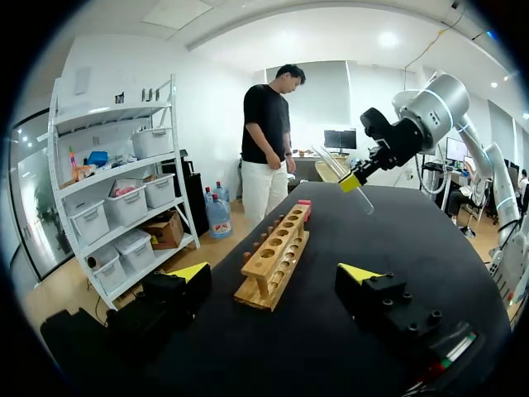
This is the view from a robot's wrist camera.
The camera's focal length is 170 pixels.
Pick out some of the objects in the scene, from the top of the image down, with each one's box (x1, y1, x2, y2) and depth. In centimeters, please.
- white plastic storage bin: [131, 127, 174, 160], 106.4 cm
- black computer monitor: [324, 130, 357, 153], 250.6 cm
- white plastic storage bin: [144, 174, 175, 208], 121.3 cm
- blue water jug: [213, 181, 230, 203], 229.1 cm
- white plastic storage bin: [105, 186, 148, 226], 91.1 cm
- blue water jug: [204, 186, 213, 205], 192.7 cm
- blue water jug: [206, 194, 232, 238], 177.5 cm
- wooden test tube rack: [234, 204, 309, 311], 21.6 cm
- brown cardboard box: [141, 210, 184, 250], 131.0 cm
- white plastic storage bin: [115, 229, 155, 271], 101.0 cm
- white metal shelf: [107, 233, 193, 301], 125.5 cm

